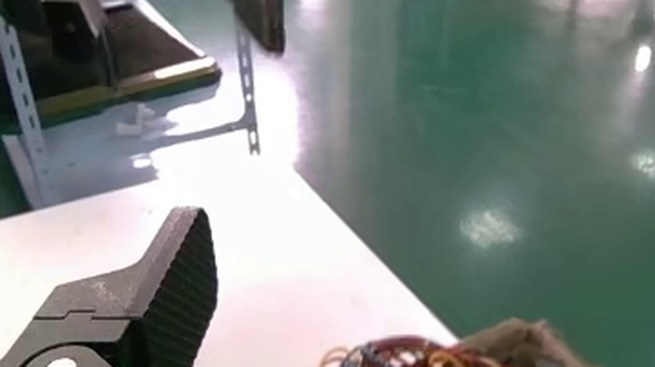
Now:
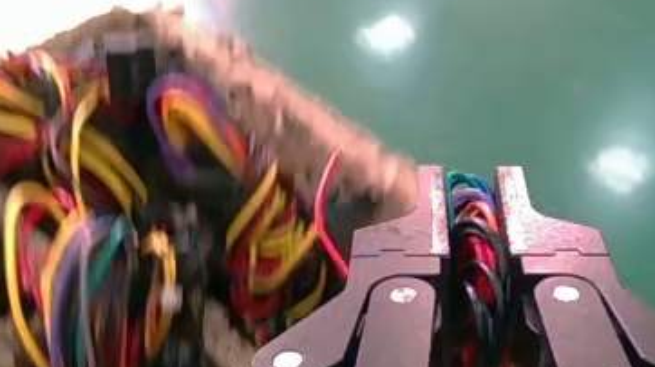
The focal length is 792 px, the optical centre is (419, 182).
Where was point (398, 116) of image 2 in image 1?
hidden
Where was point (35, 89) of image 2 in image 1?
out of view
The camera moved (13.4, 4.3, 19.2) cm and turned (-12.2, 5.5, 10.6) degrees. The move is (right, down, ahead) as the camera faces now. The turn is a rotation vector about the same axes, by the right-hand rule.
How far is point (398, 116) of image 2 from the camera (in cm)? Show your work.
Match in image 1: hidden, so can't triangulate
Estimated depth ≈ 159.0 cm
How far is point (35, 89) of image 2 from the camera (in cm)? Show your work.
Match in image 1: out of view, so can't triangulate
Estimated depth ≈ 26.1 cm
